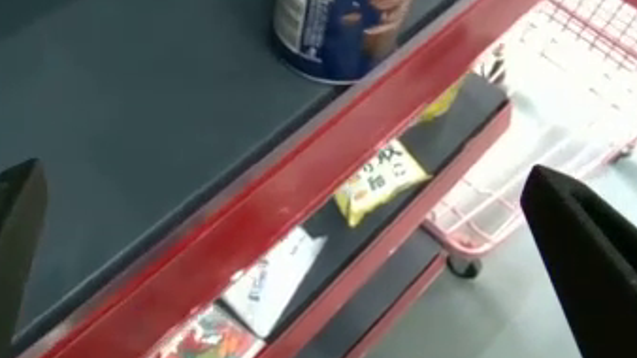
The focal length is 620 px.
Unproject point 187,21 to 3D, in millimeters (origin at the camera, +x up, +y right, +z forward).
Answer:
(83, -70, 325)

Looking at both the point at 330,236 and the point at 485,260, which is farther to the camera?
the point at 485,260

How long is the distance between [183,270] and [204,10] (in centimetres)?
15.0

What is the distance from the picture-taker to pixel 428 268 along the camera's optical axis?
123.7 cm

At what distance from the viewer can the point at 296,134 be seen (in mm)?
293

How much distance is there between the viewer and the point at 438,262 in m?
1.253

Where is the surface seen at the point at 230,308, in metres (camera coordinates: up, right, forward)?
(-0.140, -0.096, 0.657)

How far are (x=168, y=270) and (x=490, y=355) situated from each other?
1154 millimetres

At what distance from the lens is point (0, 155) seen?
0.263 meters

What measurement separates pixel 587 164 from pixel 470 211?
0.349 meters

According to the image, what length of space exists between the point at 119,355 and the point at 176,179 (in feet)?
0.259

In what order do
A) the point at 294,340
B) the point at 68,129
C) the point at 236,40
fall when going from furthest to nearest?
the point at 294,340
the point at 236,40
the point at 68,129

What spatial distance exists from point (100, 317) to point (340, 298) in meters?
0.525

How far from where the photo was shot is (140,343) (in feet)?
0.822

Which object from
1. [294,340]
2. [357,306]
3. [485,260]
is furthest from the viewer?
[485,260]

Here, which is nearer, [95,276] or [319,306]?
[95,276]

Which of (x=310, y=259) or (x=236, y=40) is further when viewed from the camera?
(x=310, y=259)

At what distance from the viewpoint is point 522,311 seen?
1344 millimetres

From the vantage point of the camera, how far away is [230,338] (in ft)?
2.098

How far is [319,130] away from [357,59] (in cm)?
3.9

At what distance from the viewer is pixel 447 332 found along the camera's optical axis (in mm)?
1278

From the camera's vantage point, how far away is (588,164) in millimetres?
1493

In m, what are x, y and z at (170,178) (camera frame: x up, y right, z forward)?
(0.000, -0.066, 0.268)
